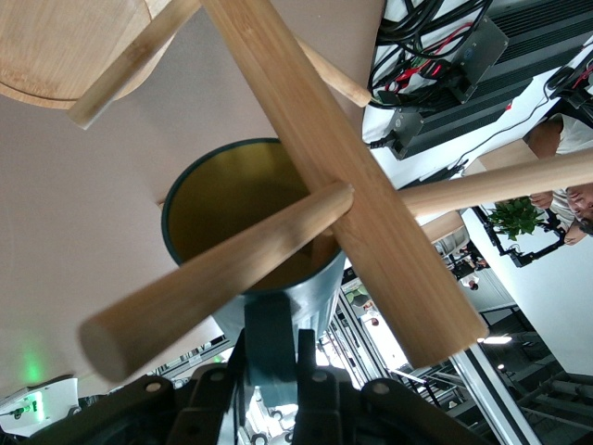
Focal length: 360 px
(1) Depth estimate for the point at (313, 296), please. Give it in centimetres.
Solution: Close to 14.9 centimeters.
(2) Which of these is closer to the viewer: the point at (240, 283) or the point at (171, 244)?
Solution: Closer: the point at (240, 283)
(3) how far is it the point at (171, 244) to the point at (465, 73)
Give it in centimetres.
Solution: Close to 55.8 centimeters.
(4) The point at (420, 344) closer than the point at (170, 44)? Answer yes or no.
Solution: yes
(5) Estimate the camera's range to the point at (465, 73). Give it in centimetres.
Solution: Around 54.6 centimeters.
